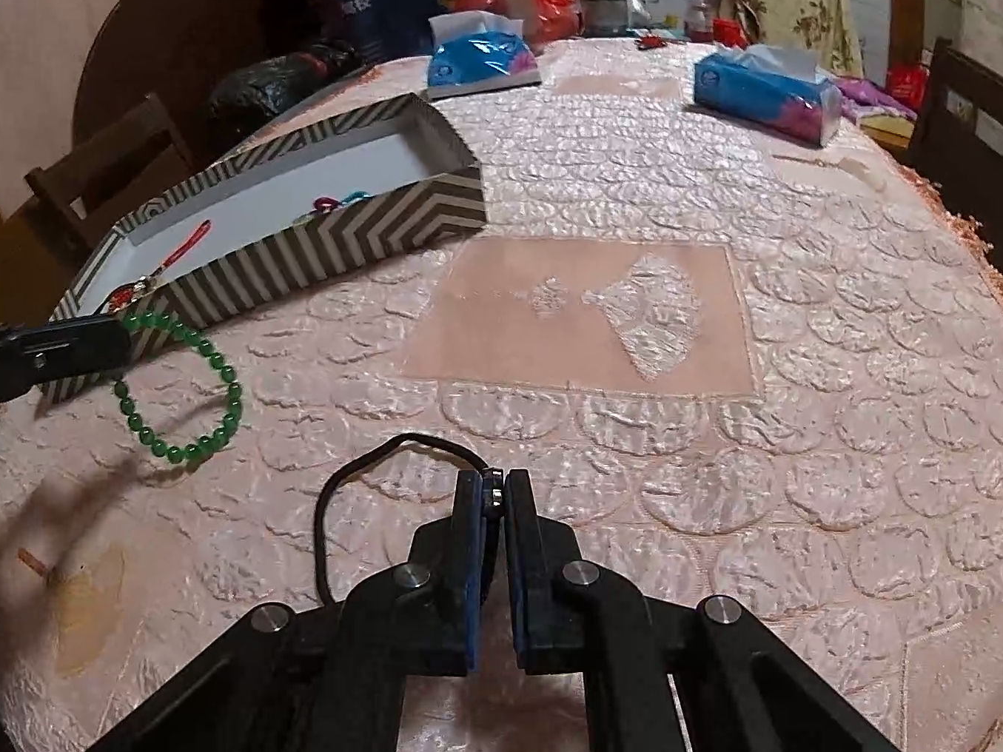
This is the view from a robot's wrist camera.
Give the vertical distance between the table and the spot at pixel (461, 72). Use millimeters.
It's 27 millimetres up.

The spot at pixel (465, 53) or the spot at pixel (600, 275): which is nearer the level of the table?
The spot at pixel (600, 275) is lower.

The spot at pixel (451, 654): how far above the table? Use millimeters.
It's 54 millimetres up.

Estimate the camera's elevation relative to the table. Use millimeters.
It's 124 millimetres up.

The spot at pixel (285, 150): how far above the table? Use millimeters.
Its height is 23 millimetres.

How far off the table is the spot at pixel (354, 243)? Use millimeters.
It's 16 millimetres up.

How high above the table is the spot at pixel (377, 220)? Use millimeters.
It's 24 millimetres up.

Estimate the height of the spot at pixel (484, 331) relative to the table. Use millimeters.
Its height is 0 millimetres.

